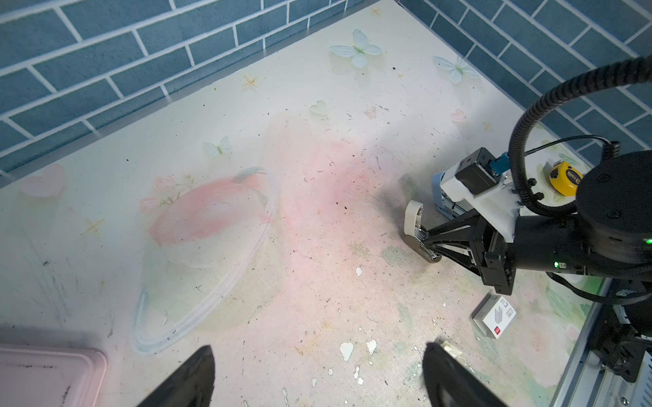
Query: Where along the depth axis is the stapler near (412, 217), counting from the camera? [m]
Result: 0.344
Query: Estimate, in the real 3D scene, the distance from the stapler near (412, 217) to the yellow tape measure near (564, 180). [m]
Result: 0.344
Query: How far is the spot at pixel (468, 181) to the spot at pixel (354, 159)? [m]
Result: 0.205
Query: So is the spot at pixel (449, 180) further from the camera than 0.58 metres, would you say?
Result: nope
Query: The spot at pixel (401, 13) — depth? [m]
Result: 0.567
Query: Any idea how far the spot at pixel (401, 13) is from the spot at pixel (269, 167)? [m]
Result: 0.530
